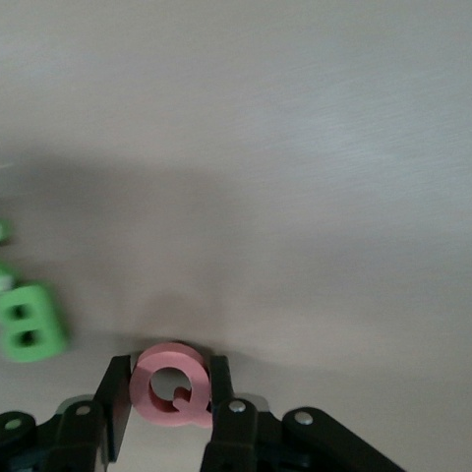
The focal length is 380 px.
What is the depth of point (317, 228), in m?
0.155
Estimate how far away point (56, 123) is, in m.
0.147
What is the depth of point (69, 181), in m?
0.151
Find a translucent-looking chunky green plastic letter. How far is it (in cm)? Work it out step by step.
Pixel: (32, 334)
Opposite edges: (15, 288), (39, 359)
Span in pixels = sqrt((39 - 15)^2 + (359 - 288)^2) = 75 px
True span ≈ 3.2 cm
Distance from the camera = focal length * true span / span in pixels = 380 * 3.2 / 75 = 16.2 cm
